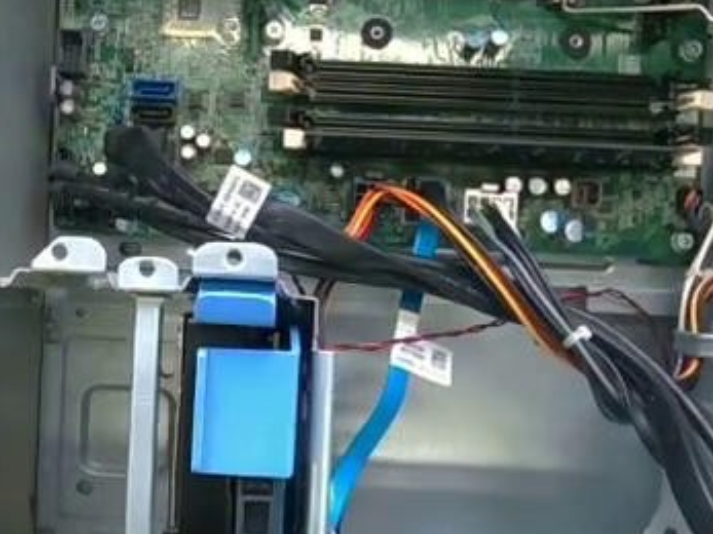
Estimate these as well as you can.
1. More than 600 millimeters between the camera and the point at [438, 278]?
no
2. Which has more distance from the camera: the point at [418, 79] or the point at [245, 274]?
the point at [418, 79]
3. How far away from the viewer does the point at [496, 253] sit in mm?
273 millimeters
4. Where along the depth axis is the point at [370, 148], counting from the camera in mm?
298 millimeters
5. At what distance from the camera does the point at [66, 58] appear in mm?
294 millimeters
